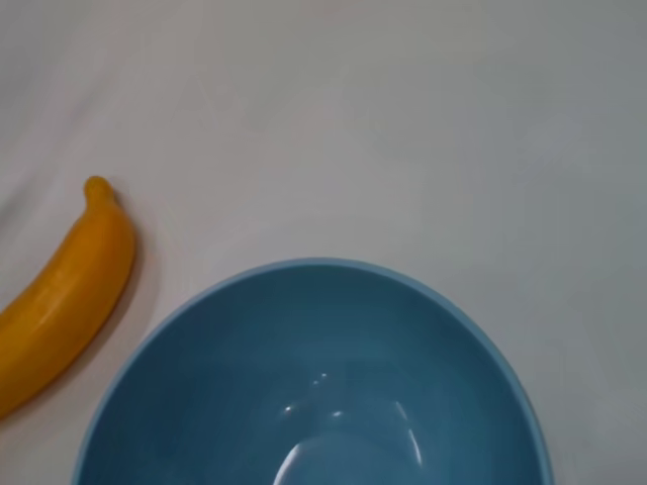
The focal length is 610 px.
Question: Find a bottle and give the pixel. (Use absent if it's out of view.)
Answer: absent

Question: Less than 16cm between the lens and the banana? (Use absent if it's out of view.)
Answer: no

